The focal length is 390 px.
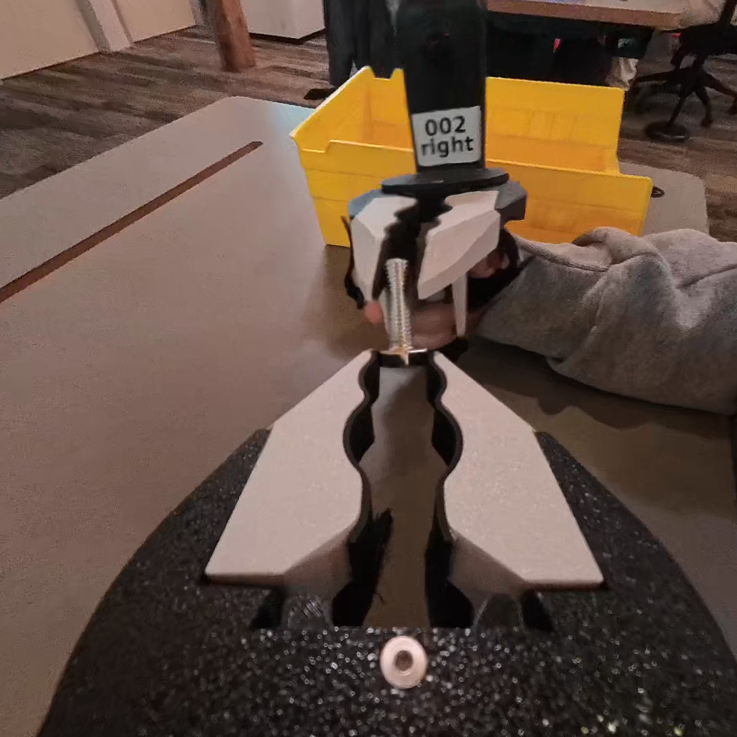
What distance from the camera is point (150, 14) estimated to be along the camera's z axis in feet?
12.632

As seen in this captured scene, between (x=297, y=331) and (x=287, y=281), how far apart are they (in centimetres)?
7.1

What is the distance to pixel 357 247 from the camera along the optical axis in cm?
16.4

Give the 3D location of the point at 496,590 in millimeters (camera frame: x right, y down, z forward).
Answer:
(22, 38, 62)

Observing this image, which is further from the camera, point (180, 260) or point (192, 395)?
point (180, 260)

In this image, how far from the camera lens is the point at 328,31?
70.99 inches

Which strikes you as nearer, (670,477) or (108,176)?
(670,477)

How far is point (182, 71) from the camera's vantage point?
3.258 metres

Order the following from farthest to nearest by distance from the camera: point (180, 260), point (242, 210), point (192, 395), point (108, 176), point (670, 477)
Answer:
point (108, 176) → point (242, 210) → point (180, 260) → point (192, 395) → point (670, 477)

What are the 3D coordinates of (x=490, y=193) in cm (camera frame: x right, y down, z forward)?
(6.3, -8.7, 19.7)

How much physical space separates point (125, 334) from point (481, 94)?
1.026ft

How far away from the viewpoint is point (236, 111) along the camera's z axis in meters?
0.689

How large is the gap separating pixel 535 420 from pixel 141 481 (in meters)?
0.260

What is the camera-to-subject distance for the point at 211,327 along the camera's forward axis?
13.36 inches

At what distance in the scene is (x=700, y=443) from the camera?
24.0 centimetres

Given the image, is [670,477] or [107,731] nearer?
[107,731]

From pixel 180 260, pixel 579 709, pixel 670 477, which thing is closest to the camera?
pixel 579 709

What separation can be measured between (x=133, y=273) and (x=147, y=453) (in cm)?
21.1

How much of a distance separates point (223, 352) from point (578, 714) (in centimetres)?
31.5

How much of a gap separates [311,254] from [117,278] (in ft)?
0.592

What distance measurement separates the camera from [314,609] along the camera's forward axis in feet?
0.185

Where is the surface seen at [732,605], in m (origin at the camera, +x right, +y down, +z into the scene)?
(0.189, 0.123, 0.177)

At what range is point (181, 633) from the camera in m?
0.056
